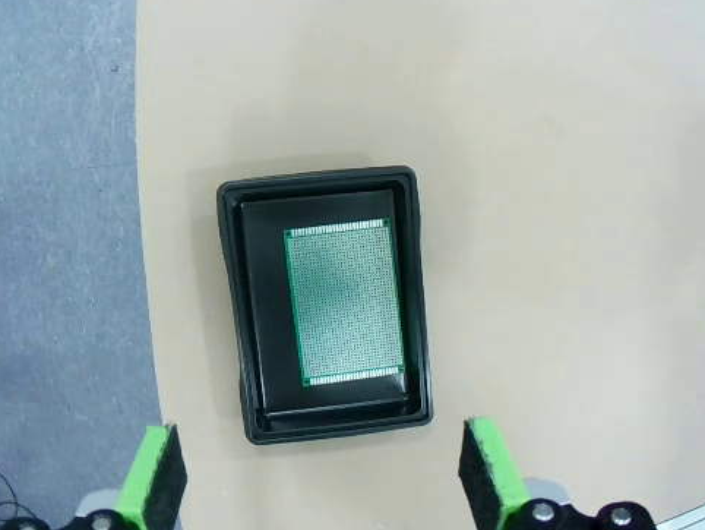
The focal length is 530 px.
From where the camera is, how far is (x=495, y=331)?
41.5 cm

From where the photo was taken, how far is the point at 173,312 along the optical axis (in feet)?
1.249

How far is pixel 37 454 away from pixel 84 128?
0.905 meters

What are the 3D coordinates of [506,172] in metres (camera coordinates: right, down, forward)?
(0.124, -0.074, 0.408)

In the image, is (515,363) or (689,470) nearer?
(515,363)

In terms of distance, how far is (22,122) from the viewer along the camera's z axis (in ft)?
3.772

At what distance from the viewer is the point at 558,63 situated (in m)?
0.408

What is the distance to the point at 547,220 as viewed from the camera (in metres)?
0.415

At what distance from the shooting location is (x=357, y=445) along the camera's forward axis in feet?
1.335

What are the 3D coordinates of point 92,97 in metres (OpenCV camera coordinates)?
(-0.650, -0.426, 1.172)

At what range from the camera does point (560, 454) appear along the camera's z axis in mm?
433

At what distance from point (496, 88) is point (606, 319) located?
22.0cm

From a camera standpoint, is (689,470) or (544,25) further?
(689,470)

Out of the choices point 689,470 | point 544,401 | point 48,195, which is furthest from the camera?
point 48,195

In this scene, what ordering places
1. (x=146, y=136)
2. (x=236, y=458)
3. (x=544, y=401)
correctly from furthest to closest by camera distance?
(x=544, y=401) → (x=236, y=458) → (x=146, y=136)

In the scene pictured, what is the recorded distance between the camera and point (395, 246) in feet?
1.282

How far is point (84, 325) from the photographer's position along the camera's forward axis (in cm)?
121.9

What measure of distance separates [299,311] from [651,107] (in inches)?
14.55

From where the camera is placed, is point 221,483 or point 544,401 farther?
point 544,401

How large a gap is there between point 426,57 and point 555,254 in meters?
0.191

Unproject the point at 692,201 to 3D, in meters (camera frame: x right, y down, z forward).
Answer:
(0.331, -0.062, 0.436)

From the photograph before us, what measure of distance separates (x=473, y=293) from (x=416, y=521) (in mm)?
204

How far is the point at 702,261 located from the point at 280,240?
40.5 centimetres
